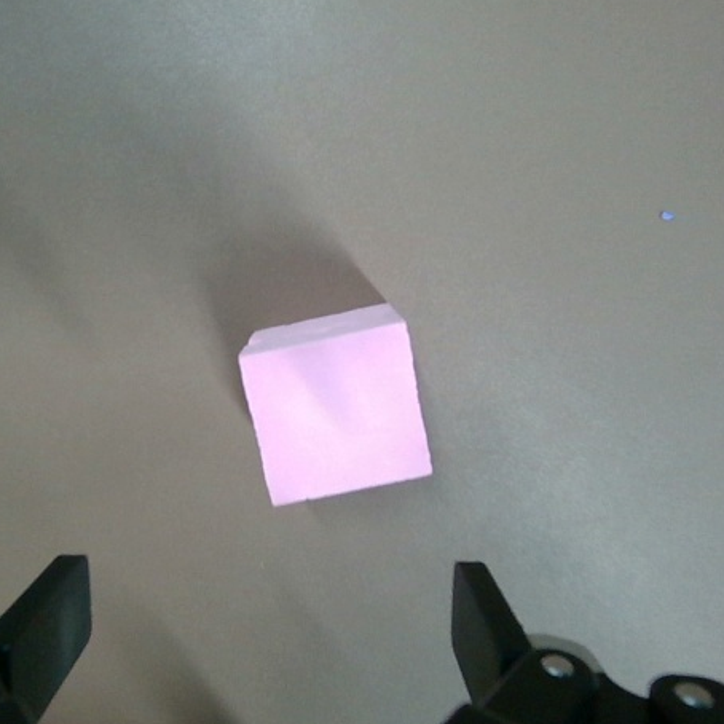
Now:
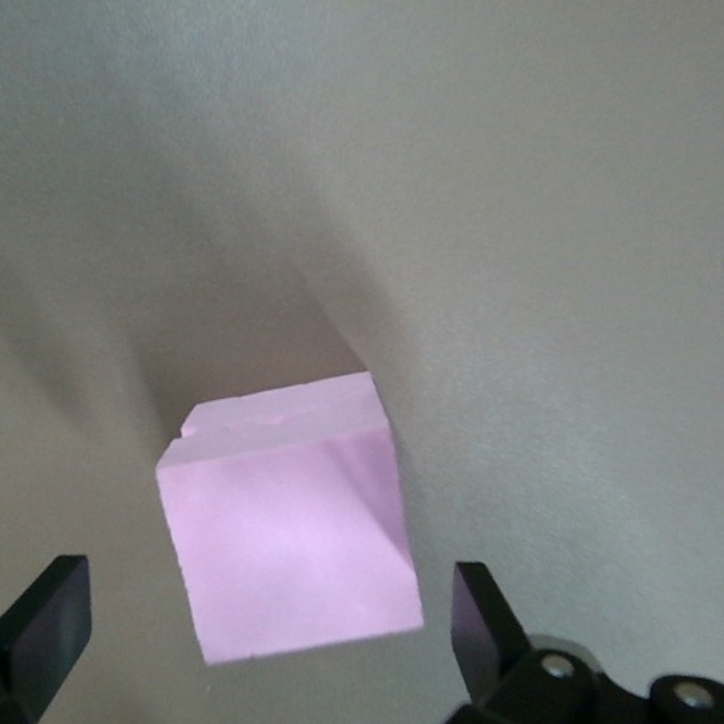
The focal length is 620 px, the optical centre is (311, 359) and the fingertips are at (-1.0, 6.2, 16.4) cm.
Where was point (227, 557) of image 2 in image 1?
[290, 422]
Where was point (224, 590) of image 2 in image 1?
[287, 447]
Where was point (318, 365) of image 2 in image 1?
[348, 300]
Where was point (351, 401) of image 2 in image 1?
[377, 316]
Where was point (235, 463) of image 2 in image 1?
[296, 351]
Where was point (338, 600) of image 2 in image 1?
[371, 455]
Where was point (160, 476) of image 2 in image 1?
[242, 362]
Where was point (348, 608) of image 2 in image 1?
[377, 462]
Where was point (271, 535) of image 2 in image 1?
[323, 406]
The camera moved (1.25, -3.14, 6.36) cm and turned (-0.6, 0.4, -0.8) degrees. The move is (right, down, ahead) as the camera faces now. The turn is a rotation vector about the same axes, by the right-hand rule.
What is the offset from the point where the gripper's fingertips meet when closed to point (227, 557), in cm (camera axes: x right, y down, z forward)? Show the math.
Same point in image 1: (290, 422)
Lens distortion: small
Without the rotation = (290, 422) rotated by (0.6, -0.4, 0.8) degrees = (285, 415)
Shift in y = 415 - 557 = -142 px
Pixels from centre = 415 - 359 = 56 px
Depth = (focal length * move down - pixels from centre * move ahead) / shift = (620 * (-3.14) - 56 * 6.36) / (-142) = (-1946.8 - 356.16) / (-142) = -2302.96 / (-142) = 16.2 cm
Right of the camera = (x - centre x) * depth / focal length = (227 - 311) * 16.2 / 620 = -2.2 cm
Down from the camera = (y - centre y) * depth / focal length = (557 - 359) * 16.2 / 620 = 5.2 cm
Offset = (right, down, depth) - fingertips = (-2.2, 5.2, 16.2) - (-1.0, 6.2, 16.4) = (-1.2, -1.0, -0.2) cm
If I closed now, would that point be between the fingertips? maybe
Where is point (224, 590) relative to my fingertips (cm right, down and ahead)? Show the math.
Same point in image 1: (287, 447)
Lens distortion: small
Without the rotation = (287, 447) rotated by (0.6, -0.4, 0.8) degrees = (282, 440)
Shift in y = 440 - 590 = -150 px
Pixels from centre = 440 - 359 = 81 px
Depth = (focal length * move down - pixels from centre * move ahead) / shift = (620 * (-3.14) - 81 * 6.36) / (-150) = (-1946.8 - 515.16) / (-150) = -2461.96 / (-150) = 16.4 cm
Right of the camera = (x - centre x) * depth / focal length = (224 - 311) * 16.4 / 620 = -2.3 cm
Down from the camera = (y - centre y) * depth / focal length = (590 - 359) * 16.4 / 620 = 6.1 cm
Offset = (right, down, depth) - fingertips = (-2.3, 6.1, 16.4) - (-1.0, 6.2, 16.4) = (-1.3, -0.1, 0.0) cm
If I closed now, would that point be between the fingertips? yes
